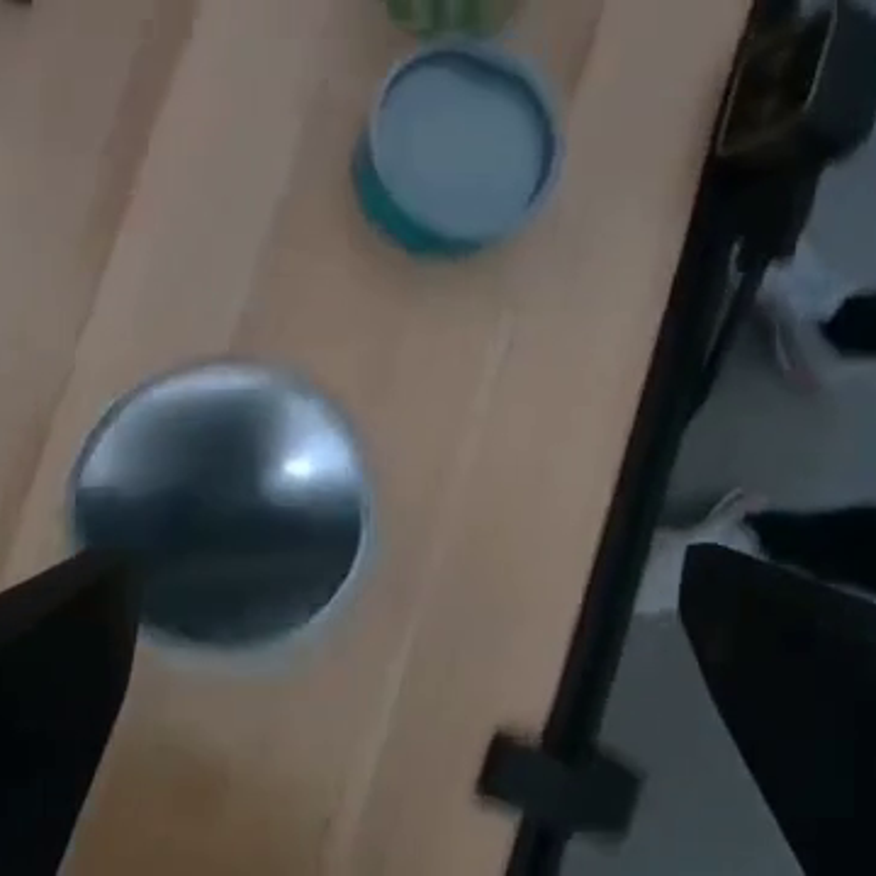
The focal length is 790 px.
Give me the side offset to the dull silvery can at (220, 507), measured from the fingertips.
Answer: left by 1.5 inches
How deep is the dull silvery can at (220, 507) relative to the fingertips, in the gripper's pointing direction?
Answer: 2.3 inches
